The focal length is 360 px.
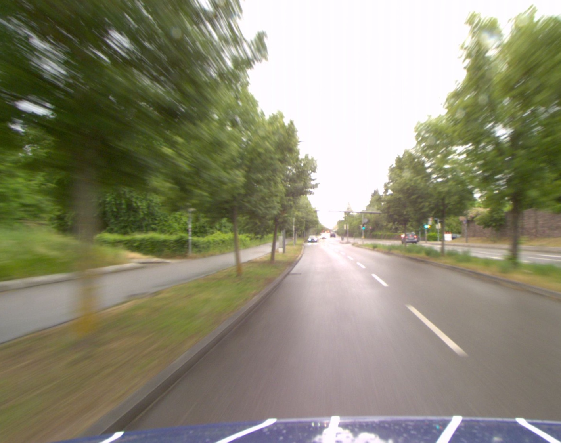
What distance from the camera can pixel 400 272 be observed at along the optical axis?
1412 cm

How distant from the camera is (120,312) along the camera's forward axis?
309 inches

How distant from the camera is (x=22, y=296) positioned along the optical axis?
10.0m

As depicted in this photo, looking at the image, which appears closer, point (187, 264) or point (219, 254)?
point (187, 264)

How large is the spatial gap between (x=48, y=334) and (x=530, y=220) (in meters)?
38.4

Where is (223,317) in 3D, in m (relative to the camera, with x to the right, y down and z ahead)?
(-1.08, 1.95, 7.51)

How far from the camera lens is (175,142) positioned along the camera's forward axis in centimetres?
600

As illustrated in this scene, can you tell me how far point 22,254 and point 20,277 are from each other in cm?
112

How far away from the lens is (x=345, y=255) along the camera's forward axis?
26.3 metres

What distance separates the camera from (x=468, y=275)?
11765 mm

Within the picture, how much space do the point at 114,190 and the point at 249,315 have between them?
3367mm

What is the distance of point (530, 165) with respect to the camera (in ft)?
34.6

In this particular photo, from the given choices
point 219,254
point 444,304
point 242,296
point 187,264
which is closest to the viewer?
point 444,304

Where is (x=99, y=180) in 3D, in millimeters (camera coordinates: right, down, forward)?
(-2518, -569, 5698)

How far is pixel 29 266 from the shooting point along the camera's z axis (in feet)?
37.6

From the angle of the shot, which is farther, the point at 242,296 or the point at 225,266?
the point at 225,266

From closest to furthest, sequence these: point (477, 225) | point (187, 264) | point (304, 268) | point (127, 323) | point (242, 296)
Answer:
point (127, 323) → point (242, 296) → point (304, 268) → point (187, 264) → point (477, 225)

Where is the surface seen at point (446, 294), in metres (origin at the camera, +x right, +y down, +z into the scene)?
(4.42, 1.92, 8.87)

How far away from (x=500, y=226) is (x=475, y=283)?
32174 mm

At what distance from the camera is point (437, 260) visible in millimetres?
17016

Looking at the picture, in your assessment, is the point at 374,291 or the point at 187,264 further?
the point at 187,264

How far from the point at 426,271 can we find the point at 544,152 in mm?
6137

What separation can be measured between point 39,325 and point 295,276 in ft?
29.8
